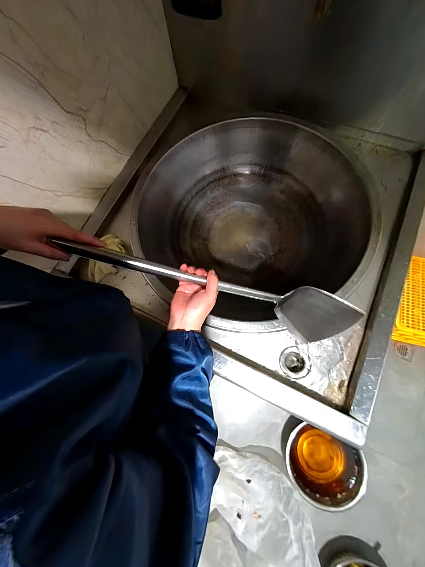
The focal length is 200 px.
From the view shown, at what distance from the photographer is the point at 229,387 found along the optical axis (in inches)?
46.01

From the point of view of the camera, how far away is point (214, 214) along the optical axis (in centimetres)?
83.5

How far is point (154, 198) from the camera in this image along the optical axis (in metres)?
0.725

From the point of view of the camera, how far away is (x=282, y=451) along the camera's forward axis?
105.2 cm

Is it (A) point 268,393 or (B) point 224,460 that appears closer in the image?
(A) point 268,393

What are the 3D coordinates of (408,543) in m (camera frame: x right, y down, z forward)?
(0.940, 1.242, 0.920)

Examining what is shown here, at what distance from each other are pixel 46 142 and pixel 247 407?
1.413 m

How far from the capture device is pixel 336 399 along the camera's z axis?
1.667 ft

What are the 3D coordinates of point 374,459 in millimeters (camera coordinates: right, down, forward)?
(841, 909, 999)

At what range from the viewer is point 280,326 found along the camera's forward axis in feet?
1.692

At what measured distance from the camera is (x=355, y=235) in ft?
2.038

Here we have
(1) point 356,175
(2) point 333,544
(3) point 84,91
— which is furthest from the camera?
(2) point 333,544

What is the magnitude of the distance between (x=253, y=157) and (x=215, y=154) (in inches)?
5.68

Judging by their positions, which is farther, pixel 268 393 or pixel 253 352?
pixel 253 352

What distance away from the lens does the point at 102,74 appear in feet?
1.996

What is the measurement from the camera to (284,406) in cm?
48.8

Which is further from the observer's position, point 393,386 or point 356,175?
point 393,386

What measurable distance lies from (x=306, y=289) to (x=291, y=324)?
116 millimetres

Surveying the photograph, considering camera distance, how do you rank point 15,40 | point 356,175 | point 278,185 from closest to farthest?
point 15,40, point 356,175, point 278,185

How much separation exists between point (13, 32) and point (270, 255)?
84.2 centimetres

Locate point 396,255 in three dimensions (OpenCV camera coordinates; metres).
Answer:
(0.529, -0.080, 0.554)

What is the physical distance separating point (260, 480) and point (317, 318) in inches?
39.66

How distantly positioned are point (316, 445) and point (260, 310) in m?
0.974
